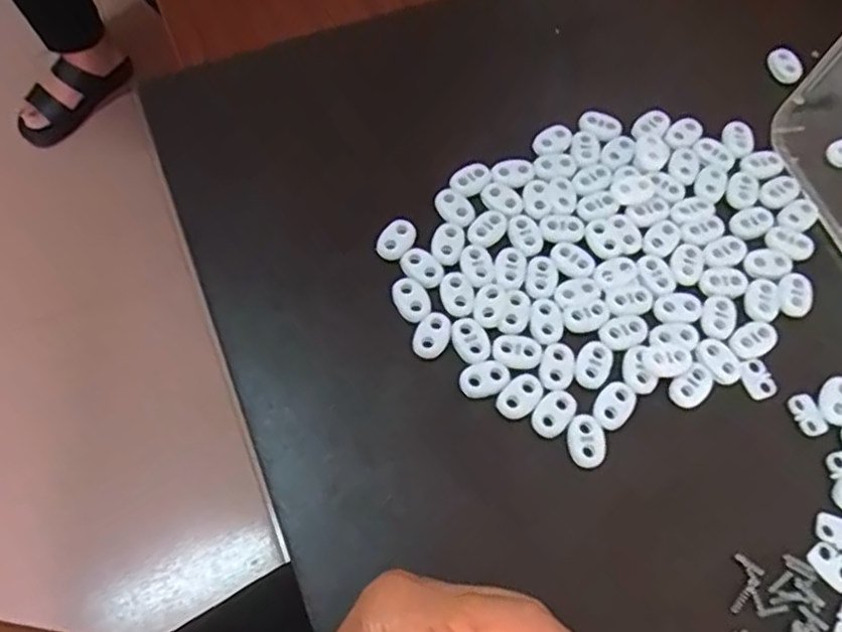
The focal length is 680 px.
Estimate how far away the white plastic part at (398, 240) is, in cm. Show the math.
Edge pixels: (412, 223), (379, 256)
Actual size ≈ 2.3 cm
Size in pixels = √((412 − 379)² + (256 − 223)²) = 47 px
Depth = focal length × actual size ÷ size in pixels = 680 × 2.3 ÷ 47 = 33.3 cm
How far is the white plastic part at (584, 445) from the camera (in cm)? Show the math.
Edge pixels: (586, 414), (586, 469)
Actual size ≈ 2.4 cm
Size in pixels = 469 − 414 = 55 px
Depth = focal length × actual size ÷ size in pixels = 680 × 2.4 ÷ 55 = 29.7 cm
